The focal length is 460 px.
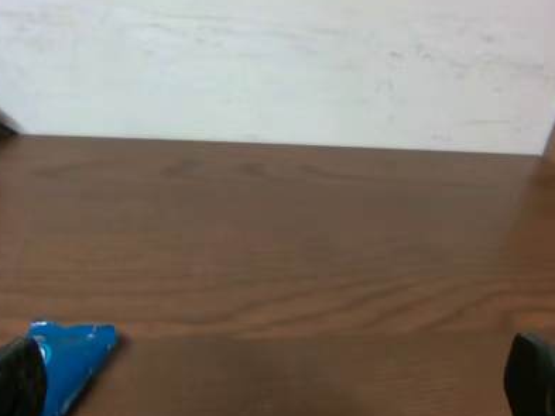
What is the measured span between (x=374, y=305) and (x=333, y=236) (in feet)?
0.321

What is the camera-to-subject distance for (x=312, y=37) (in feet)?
1.858

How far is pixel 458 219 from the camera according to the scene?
0.503 metres

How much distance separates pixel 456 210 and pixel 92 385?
0.413 m

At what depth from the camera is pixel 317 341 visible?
0.322 metres

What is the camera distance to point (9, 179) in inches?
18.35

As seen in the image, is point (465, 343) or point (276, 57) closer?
point (465, 343)

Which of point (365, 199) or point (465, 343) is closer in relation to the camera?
point (465, 343)

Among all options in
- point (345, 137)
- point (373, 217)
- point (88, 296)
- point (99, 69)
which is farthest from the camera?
point (345, 137)

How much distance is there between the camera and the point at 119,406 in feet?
0.853

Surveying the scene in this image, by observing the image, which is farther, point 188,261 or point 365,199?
point 365,199

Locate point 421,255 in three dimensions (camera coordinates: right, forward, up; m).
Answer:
(0.135, 0.433, -0.045)

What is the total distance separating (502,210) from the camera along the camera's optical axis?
532 mm

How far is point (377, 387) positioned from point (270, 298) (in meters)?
0.104

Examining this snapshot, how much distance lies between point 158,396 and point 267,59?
42.6 centimetres

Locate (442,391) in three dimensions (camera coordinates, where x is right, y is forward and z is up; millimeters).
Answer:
(107, 296, -119)

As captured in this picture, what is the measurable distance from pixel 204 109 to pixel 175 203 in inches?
6.82

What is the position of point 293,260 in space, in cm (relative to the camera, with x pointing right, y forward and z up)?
(1.3, 40.3, -4.6)

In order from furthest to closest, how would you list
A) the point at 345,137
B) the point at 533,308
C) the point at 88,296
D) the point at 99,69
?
the point at 345,137
the point at 99,69
the point at 533,308
the point at 88,296

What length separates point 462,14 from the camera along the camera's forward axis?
0.584 metres

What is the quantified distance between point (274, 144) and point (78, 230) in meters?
0.303

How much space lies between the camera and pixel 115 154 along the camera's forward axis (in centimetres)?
54.6

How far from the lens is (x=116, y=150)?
55.4 cm
